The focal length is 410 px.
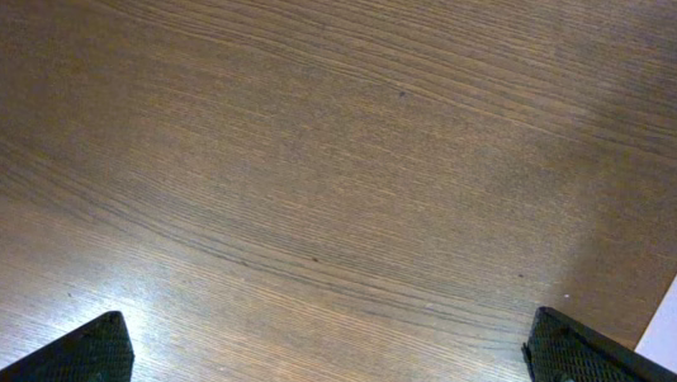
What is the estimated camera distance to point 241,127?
1.044 ft

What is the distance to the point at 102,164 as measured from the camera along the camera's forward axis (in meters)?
0.334

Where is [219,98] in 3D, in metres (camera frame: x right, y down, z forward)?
(-0.092, -0.072, 0.317)

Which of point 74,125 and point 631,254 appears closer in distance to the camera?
point 631,254

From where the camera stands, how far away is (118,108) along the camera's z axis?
32.7 cm

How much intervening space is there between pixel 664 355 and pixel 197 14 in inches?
16.87

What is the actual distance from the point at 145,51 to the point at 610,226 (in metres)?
0.375

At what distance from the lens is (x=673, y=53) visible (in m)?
0.280

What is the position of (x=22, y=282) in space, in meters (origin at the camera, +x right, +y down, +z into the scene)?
(-0.277, 0.080, 0.354)

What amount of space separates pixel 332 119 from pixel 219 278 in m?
0.157

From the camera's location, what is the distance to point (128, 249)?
1.115ft

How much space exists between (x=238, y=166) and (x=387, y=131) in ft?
0.387

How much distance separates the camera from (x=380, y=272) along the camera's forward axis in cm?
31.9

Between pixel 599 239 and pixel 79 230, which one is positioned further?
pixel 79 230

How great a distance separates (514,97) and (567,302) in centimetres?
15.7

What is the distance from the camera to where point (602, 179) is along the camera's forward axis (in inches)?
11.57

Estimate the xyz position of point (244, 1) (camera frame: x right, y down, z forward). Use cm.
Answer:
(-7.2, -14.3, 30.7)

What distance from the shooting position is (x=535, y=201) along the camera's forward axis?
0.301 metres

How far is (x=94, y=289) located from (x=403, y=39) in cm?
32.5

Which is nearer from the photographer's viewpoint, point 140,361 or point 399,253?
point 399,253

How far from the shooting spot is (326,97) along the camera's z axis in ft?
1.012
